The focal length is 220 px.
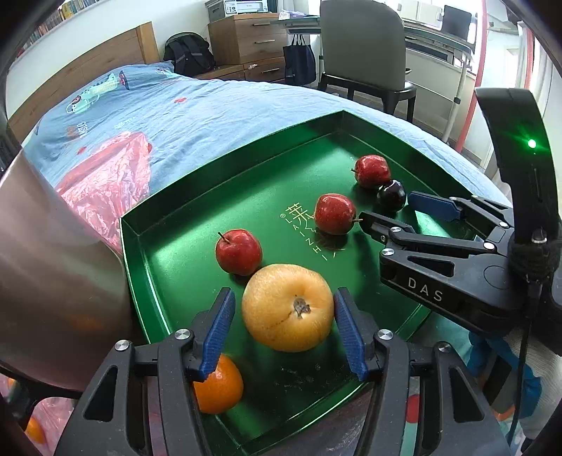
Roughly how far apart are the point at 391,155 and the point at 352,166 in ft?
0.186

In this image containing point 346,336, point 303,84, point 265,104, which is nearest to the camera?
point 346,336

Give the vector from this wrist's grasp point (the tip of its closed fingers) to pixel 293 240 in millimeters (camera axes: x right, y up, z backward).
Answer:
(9, 32, -44)

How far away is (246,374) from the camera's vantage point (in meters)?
0.119

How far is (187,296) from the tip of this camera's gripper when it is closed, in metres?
0.078

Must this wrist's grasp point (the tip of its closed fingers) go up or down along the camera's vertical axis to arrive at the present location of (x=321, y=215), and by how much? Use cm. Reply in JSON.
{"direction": "up", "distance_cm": 5.1}

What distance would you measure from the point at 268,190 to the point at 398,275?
14.6cm

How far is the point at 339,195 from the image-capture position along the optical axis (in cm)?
16.1

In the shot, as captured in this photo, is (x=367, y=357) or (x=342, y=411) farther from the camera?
(x=342, y=411)

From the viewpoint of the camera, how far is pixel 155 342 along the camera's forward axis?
0.359 ft

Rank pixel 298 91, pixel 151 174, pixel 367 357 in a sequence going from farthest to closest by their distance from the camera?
1. pixel 298 91
2. pixel 151 174
3. pixel 367 357

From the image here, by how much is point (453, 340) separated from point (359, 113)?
332 millimetres

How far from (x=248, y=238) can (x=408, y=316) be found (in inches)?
5.09

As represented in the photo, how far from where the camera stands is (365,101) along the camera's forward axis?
146.6 cm

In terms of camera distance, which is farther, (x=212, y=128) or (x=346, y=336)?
(x=212, y=128)

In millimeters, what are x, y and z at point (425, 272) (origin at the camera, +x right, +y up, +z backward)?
(67, -16, -83)

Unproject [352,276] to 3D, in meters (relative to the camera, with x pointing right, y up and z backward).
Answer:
(0.052, -0.029, -0.153)

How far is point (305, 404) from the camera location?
10.6 cm

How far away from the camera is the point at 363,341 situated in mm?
72

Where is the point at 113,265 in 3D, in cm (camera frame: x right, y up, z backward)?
(-12.5, -2.1, -12.3)

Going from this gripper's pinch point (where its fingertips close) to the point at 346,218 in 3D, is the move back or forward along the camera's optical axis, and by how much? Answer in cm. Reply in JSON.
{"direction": "forward", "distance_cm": 2.6}

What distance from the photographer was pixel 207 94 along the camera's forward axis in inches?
18.32

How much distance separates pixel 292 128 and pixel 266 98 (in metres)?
0.219

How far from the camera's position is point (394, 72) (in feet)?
2.034

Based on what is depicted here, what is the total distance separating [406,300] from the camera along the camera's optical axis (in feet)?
0.448

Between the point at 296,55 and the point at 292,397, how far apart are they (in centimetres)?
167.9
